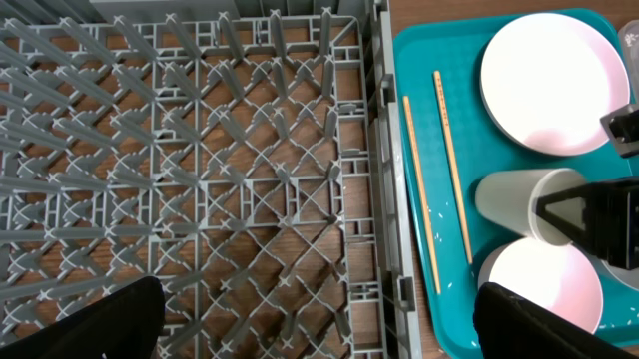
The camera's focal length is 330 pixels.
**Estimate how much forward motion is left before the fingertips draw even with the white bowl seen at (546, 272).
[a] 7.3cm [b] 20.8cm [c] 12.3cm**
b

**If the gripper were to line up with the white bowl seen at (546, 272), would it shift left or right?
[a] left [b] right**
b

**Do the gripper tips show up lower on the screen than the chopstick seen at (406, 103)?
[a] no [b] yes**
b

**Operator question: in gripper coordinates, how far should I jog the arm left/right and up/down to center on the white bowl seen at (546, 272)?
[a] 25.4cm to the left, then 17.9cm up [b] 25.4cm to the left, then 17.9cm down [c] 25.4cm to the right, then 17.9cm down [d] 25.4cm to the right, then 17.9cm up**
c

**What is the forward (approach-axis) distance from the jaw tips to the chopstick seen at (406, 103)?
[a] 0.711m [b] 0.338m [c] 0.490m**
b

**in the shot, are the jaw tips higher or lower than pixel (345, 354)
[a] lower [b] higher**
b

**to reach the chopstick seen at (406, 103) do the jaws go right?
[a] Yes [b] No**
a

